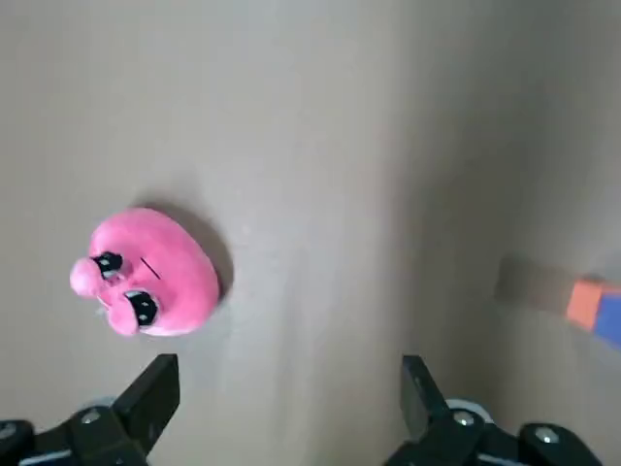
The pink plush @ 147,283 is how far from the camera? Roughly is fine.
That's 0.46 m.
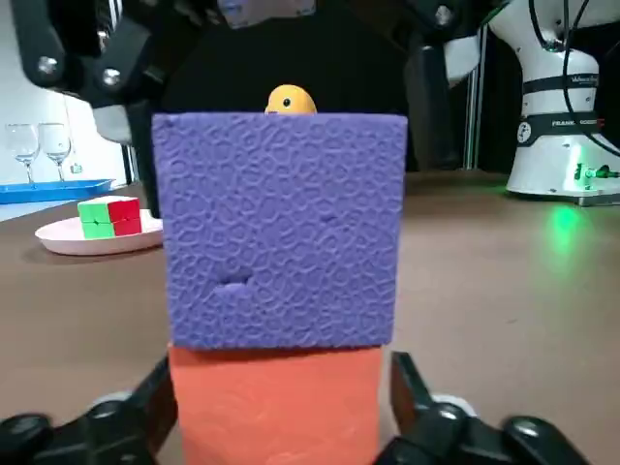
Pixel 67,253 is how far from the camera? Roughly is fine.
That's 0.42 m.
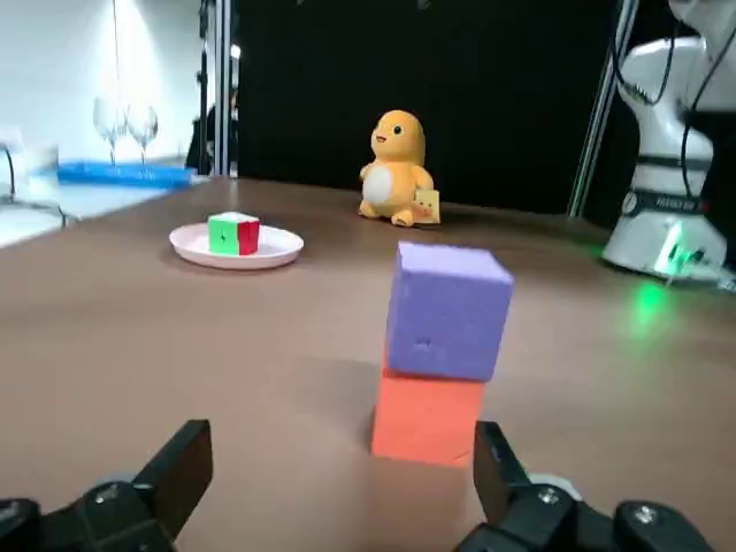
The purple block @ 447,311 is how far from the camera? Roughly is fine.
That's 0.24 m.
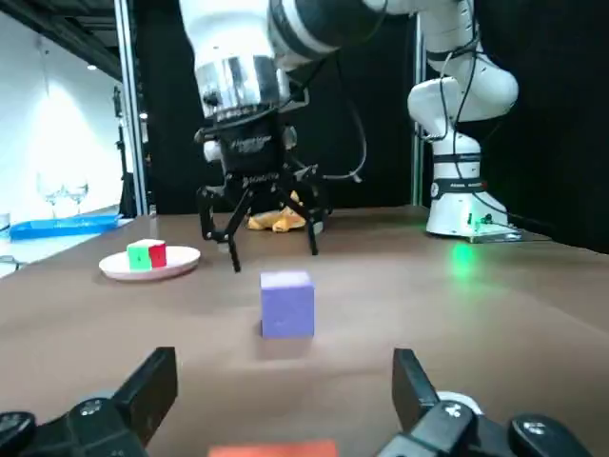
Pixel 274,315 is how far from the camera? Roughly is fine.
That's 0.42 m.
